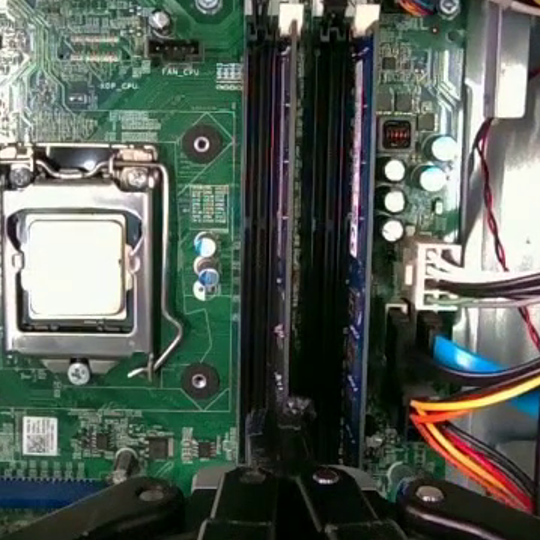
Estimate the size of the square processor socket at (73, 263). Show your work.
True span ~ 3.3 cm
Edge pixels: (73, 214), (73, 319)
Apparent span = 319 - 214 = 105 px
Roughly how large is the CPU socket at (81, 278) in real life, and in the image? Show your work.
True span ~ 6.6 cm
Edge pixels: (81, 145), (81, 357)
Apparent span = 357 - 145 = 212 px
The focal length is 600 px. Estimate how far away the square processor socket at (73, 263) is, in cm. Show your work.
Depth = focal length * true span / apparent span = 600 * 3.3 / 105 = 18.9 cm
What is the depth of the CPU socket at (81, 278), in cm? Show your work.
Depth = focal length * true span / apparent span = 600 * 6.6 / 212 = 18.7 cm
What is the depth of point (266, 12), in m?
0.178
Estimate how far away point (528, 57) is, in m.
0.196
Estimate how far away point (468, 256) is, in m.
0.196
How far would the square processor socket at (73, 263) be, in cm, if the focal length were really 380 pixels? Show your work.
Depth = focal length * true span / apparent span = 380 * 3.3 / 105 = 11.9 cm
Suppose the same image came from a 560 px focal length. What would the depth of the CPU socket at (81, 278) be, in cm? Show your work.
Depth = focal length * true span / apparent span = 560 * 6.6 / 212 = 17.4 cm
